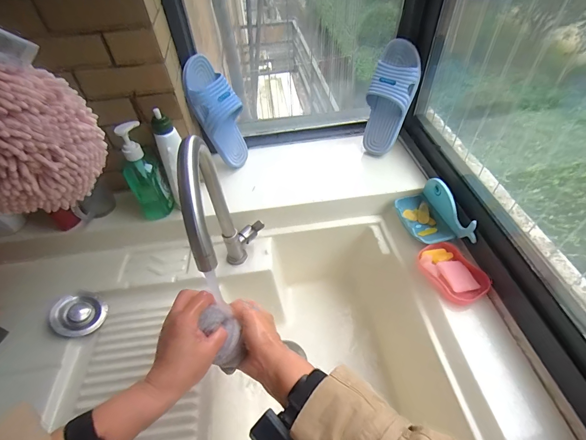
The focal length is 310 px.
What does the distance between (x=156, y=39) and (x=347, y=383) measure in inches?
21.82

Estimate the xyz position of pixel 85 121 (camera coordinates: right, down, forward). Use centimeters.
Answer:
(-23.8, -11.4, 36.1)

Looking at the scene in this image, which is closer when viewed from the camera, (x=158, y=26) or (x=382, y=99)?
(x=158, y=26)

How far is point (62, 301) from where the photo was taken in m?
0.55

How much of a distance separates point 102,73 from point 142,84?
0.06m

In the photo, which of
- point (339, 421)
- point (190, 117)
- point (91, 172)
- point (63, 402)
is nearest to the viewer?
point (339, 421)

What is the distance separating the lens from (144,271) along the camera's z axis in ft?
2.07

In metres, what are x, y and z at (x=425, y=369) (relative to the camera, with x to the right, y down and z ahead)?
(0.296, 0.334, 0.703)

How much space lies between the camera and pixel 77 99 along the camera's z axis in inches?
14.07

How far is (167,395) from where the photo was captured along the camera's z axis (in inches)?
12.98

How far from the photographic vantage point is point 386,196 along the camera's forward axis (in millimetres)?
668

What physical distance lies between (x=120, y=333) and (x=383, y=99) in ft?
2.30

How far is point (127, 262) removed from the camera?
63.6cm

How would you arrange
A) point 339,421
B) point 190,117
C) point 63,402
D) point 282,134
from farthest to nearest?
point 282,134
point 190,117
point 63,402
point 339,421

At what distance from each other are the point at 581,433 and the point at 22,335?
2.785ft

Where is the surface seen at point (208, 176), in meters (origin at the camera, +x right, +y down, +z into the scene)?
(-0.128, -0.066, 0.479)

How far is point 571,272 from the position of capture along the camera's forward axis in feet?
1.85

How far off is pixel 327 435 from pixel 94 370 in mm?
425

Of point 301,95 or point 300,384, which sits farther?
point 301,95

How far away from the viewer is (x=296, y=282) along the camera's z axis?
2.545 ft

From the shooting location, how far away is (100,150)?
392mm

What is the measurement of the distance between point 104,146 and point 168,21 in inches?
12.70

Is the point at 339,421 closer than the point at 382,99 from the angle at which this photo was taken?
Yes
